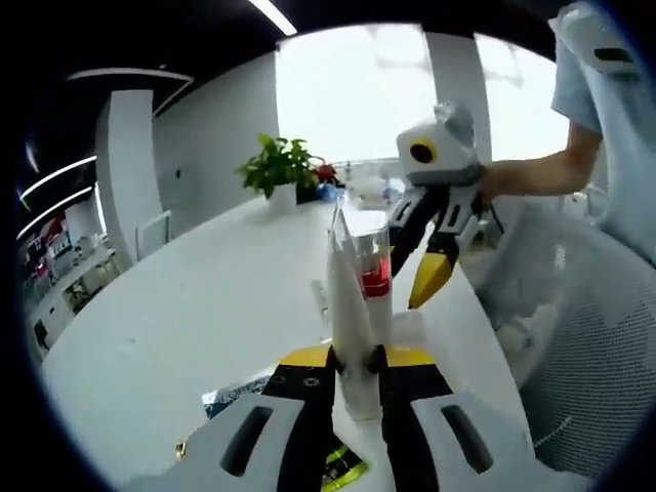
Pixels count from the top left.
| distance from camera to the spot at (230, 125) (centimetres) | 194.5 |
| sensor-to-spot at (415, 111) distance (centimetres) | 179.3 |
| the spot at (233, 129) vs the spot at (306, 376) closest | spot at (306, 376) |
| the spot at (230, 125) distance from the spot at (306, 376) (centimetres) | 279.6 |
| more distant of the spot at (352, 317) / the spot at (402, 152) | spot at (402, 152) |
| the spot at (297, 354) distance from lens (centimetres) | 9.8 |
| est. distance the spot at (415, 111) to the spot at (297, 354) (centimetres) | 235.1 |
